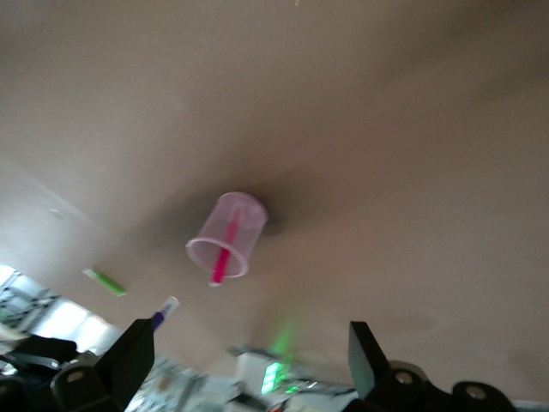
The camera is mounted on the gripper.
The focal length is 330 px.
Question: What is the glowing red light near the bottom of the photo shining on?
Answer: The glowing light near the bottom is green, not red, and it casts a green tint on the surface beside it.

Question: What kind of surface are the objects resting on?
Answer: They are on a plain, smooth brownish-beige surface.

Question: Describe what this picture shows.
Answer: A blurry view past dark gripper parts shows a translucent pink cup with a bright pink pen-like stick in it, a green item and a purple-and-white item on a plain surface, with a green glowing light at the lower edge.

Question: Find the depth of the holder at <227, 233>. Use cm. Just the number.
Answer: 45.4

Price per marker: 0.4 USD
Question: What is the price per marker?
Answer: The price per marker is 0.4 USD.

